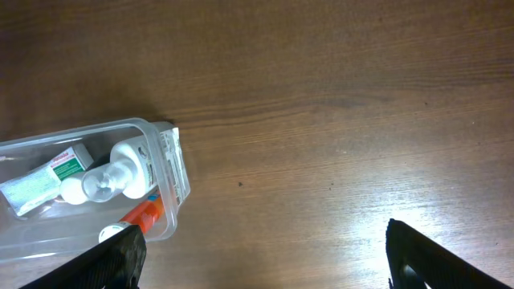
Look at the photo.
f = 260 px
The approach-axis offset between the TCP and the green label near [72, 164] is 0.22 metres.
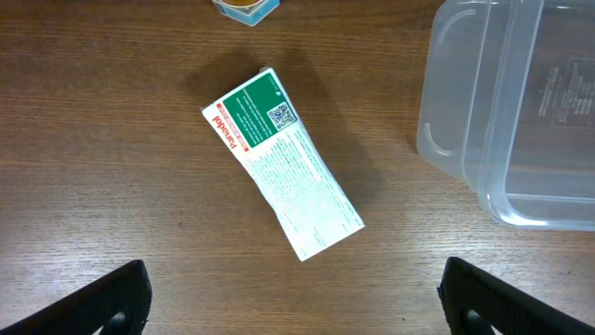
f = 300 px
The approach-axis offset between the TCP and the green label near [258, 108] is 0.11 metres.
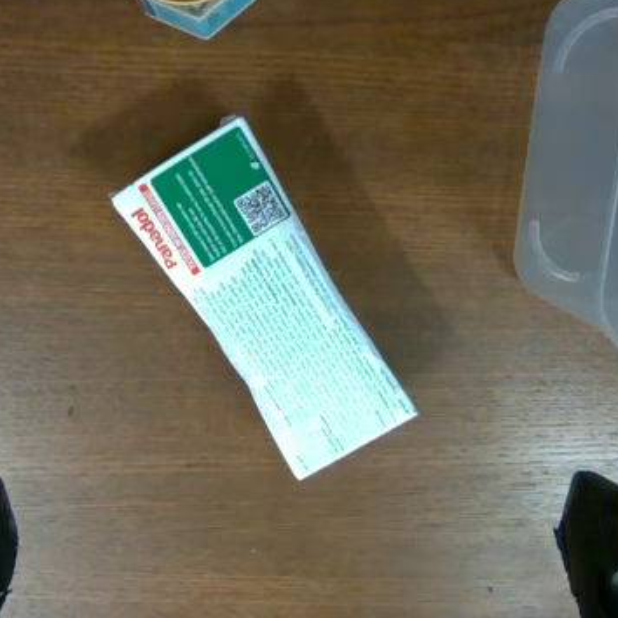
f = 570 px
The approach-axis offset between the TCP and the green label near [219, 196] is 0.11 metres.
